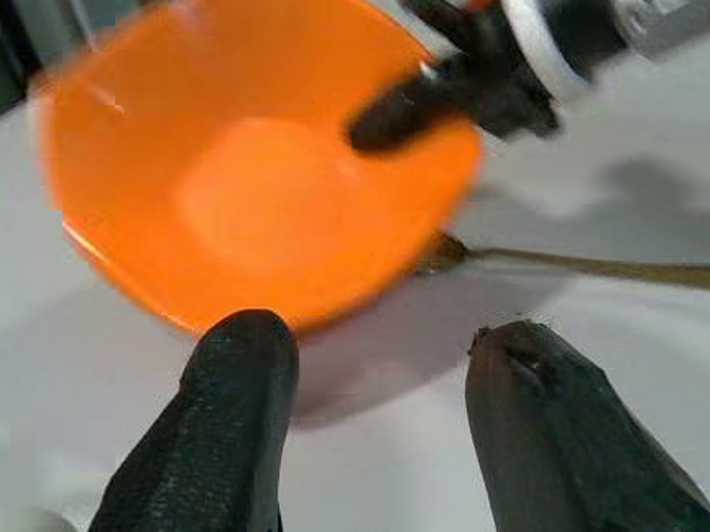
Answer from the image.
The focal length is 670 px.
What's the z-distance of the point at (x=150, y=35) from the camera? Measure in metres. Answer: 0.338
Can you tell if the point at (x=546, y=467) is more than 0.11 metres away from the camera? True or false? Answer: false
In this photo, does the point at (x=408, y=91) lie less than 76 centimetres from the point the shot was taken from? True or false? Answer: true
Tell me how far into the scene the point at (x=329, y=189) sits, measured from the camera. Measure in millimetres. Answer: 350
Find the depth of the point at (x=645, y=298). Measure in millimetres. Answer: 312
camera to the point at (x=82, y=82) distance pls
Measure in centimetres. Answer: 32.2
